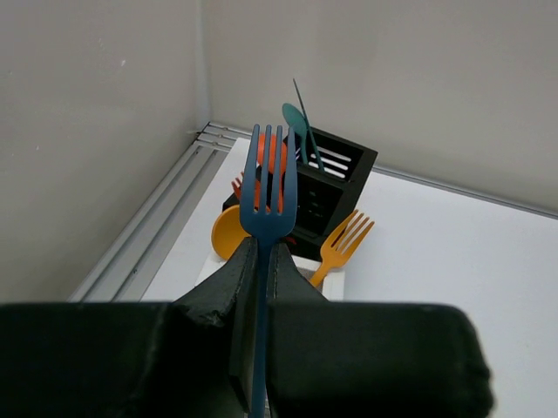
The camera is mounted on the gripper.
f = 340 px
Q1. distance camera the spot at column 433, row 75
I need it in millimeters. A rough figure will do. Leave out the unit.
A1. 545

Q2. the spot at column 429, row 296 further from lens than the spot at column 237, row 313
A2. yes

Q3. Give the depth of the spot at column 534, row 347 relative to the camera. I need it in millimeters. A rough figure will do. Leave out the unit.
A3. 400

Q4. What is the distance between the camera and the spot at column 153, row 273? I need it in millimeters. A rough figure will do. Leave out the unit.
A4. 402

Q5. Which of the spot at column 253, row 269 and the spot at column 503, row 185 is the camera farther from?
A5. spot at column 503, row 185

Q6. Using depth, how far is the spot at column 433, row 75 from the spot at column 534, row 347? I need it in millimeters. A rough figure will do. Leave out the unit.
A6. 409

